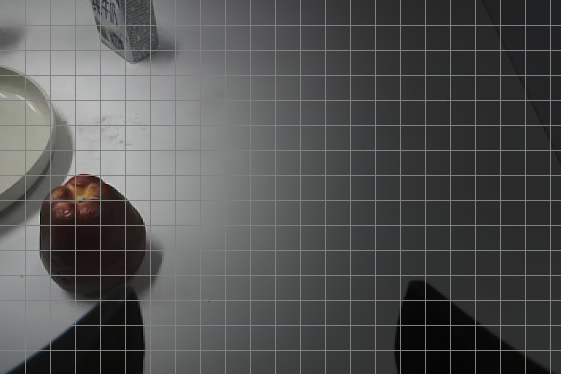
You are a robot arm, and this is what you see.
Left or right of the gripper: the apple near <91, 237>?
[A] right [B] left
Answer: [B] left
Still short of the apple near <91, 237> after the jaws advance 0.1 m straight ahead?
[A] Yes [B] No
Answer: [A] Yes
